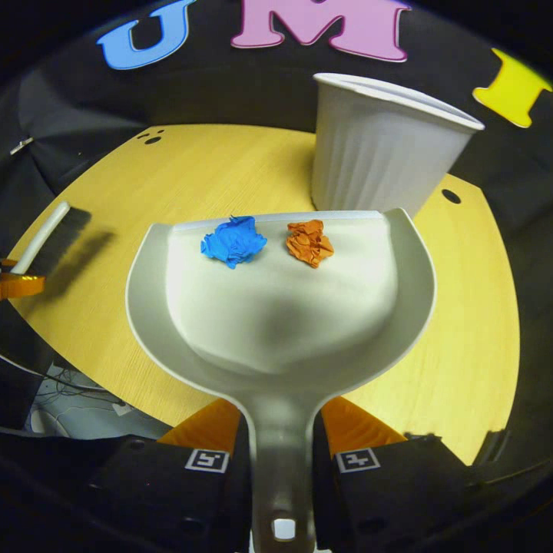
Q: in camera coordinates (x right, y down, z forward), what is the position of the orange paper scrap? use millimeters.
A: [19, -30, 169]
Q: where is the dustpan relative to the camera? answer as x, y, z in millimeters, using x right, y down, z forward.
A: [-4, 35, 151]
